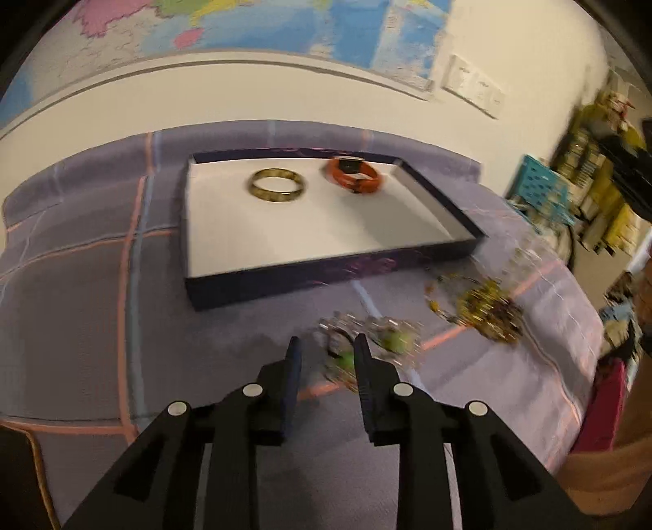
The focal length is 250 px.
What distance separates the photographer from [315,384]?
0.13m

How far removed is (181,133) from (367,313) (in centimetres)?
32.2

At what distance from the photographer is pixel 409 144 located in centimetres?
42.1

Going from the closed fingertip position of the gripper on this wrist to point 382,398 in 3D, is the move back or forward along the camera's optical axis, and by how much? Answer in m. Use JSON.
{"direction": "back", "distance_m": 0.054}

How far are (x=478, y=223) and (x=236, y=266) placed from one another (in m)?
0.35

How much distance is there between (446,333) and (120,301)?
243mm

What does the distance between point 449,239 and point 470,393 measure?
19.1 centimetres

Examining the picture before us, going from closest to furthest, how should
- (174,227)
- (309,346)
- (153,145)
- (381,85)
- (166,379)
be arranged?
(166,379)
(309,346)
(174,227)
(153,145)
(381,85)

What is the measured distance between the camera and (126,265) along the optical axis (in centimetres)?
14.6

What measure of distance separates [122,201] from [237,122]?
0.19 m

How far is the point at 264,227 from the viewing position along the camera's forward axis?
0.683 feet

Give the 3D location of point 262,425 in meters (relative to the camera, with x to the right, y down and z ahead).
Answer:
(-0.019, 0.043, 0.064)

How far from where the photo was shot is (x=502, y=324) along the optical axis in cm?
19.1

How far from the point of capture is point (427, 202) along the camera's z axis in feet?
1.03

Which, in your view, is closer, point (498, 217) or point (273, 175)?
point (273, 175)

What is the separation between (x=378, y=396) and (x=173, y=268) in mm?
160

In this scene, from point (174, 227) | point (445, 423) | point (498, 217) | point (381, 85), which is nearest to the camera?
point (445, 423)

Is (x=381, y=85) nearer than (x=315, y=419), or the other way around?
(x=315, y=419)

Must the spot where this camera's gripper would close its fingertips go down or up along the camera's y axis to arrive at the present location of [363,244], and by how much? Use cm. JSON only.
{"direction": "up", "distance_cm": 6.8}

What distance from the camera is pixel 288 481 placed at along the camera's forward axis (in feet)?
0.30

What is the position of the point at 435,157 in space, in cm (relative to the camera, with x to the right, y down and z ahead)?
(24.1, -27.3, 46.4)

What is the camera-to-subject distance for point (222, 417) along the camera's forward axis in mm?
62

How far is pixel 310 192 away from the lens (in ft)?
0.85

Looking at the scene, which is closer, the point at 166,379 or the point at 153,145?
the point at 166,379

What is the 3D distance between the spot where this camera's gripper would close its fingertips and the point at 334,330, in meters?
0.03

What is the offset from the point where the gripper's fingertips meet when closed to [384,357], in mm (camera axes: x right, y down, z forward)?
(38, 14, 23)

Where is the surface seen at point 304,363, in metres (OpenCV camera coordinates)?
(-0.013, 0.048, 0.140)
